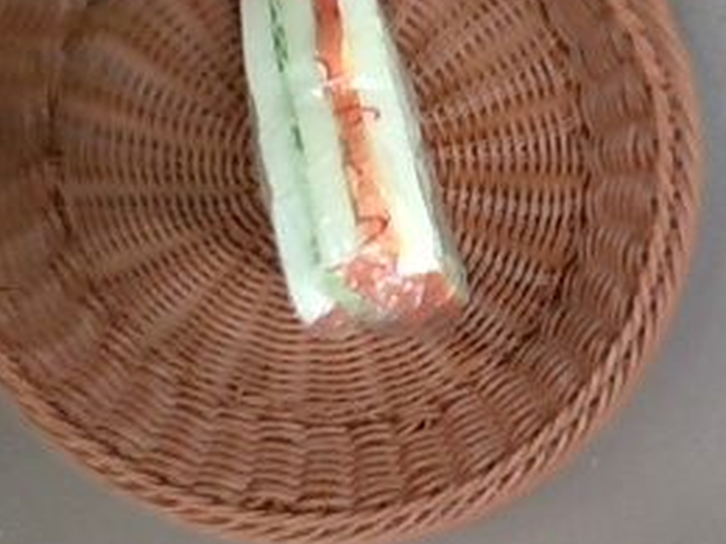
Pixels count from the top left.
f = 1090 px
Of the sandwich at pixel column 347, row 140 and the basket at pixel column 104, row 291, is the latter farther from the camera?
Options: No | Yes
Yes
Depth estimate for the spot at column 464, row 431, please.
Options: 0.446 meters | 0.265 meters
0.446 meters
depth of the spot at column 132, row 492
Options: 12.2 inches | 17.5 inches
17.5 inches
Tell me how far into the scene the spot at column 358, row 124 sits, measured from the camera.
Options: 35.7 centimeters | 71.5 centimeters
35.7 centimeters
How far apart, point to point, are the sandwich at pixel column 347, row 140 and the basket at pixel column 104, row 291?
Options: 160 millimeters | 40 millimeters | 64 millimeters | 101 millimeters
160 millimeters
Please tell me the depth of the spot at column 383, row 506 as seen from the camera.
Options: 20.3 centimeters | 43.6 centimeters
43.6 centimeters
